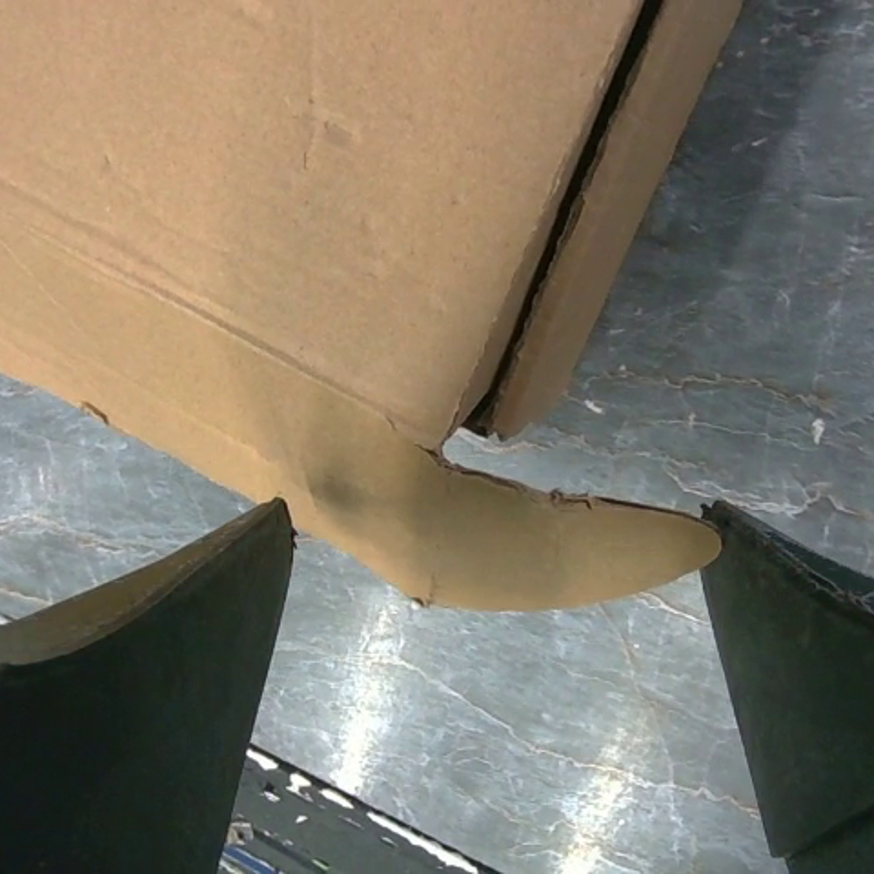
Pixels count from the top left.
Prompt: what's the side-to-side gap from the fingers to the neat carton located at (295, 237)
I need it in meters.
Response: 0.033 m left

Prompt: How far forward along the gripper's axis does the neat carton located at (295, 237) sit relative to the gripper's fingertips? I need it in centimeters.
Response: ~2.3 cm

